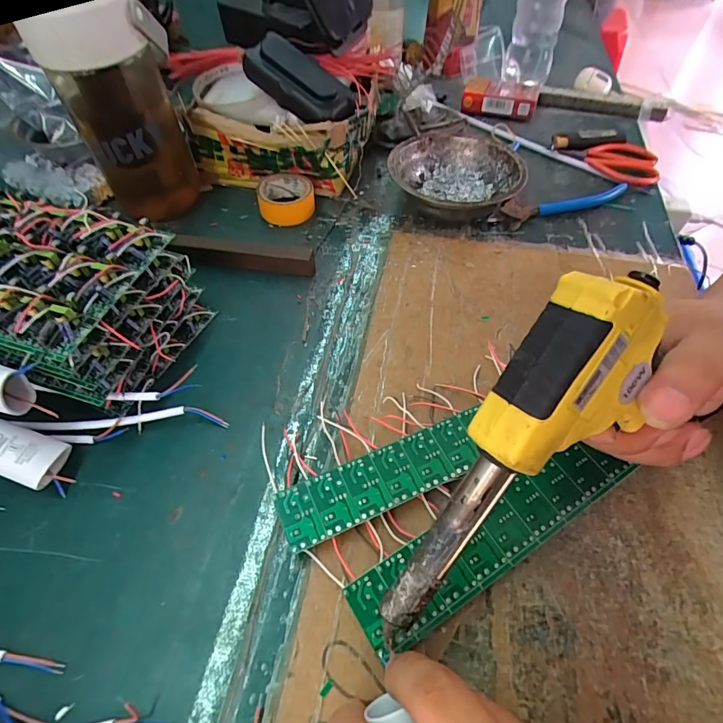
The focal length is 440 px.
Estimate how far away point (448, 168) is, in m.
0.413
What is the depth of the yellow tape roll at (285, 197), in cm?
43.2
